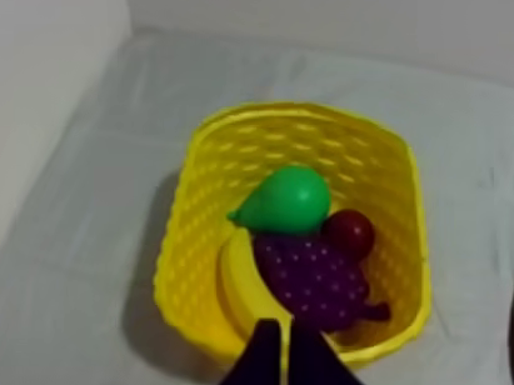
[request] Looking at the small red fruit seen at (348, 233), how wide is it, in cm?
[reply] 4.7
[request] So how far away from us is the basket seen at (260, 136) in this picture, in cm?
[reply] 44.2
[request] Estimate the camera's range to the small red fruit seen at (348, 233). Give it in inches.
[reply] 16.7
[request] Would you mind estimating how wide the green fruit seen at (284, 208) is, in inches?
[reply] 2.8
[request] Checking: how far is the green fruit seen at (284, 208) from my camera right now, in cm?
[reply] 43.2
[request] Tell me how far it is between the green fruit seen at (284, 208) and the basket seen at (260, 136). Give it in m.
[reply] 0.069
